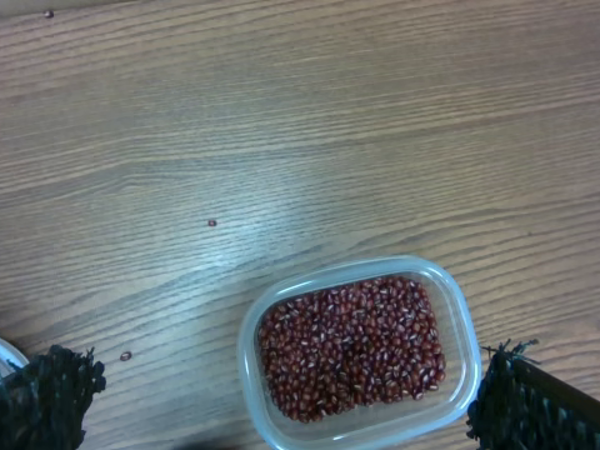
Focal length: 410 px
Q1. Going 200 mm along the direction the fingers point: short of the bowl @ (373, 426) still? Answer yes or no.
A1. No.

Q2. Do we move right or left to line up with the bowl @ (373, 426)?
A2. Right.

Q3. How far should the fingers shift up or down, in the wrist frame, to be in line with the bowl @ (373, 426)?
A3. 168 mm down.

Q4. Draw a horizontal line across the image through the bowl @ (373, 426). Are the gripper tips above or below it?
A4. Above.

